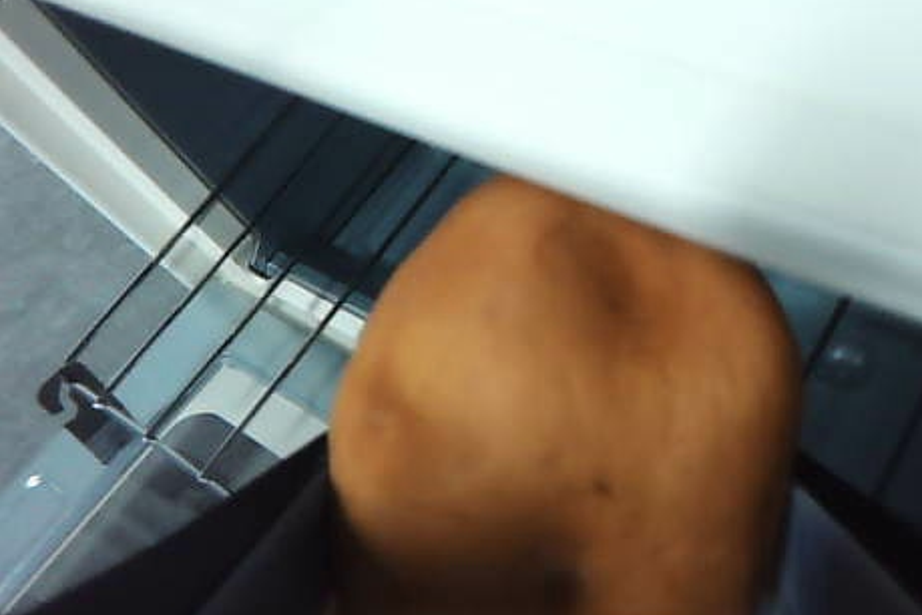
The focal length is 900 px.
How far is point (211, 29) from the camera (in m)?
0.113
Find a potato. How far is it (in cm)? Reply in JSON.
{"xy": [565, 465], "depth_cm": 9.6}
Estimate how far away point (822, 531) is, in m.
0.107
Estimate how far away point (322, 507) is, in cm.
11.1
